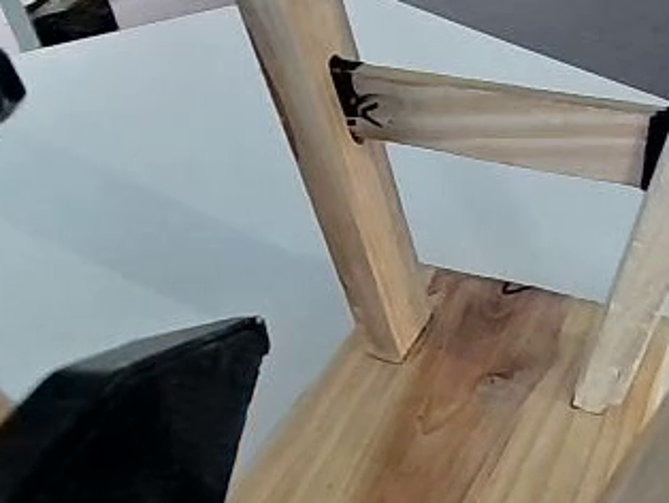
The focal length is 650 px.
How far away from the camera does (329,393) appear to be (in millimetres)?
273

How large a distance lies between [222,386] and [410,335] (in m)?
0.20

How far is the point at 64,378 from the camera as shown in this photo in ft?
0.26

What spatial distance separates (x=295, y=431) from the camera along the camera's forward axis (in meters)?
0.26

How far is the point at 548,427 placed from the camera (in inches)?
9.20

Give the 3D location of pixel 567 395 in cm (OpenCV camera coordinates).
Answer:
(9.2, 5.7, 24.3)

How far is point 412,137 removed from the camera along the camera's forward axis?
0.672 feet

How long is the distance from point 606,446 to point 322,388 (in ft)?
0.39

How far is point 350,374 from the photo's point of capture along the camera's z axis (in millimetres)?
279

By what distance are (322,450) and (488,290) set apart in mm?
110

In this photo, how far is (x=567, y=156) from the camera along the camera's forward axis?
0.18 meters

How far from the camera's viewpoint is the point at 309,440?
256 millimetres

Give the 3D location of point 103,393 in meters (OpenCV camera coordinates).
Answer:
(-0.023, 0.015, 0.073)

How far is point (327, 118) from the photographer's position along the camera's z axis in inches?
8.28

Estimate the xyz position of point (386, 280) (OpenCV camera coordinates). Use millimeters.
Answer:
(21, 11, 258)

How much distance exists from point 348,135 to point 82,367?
15.1 centimetres
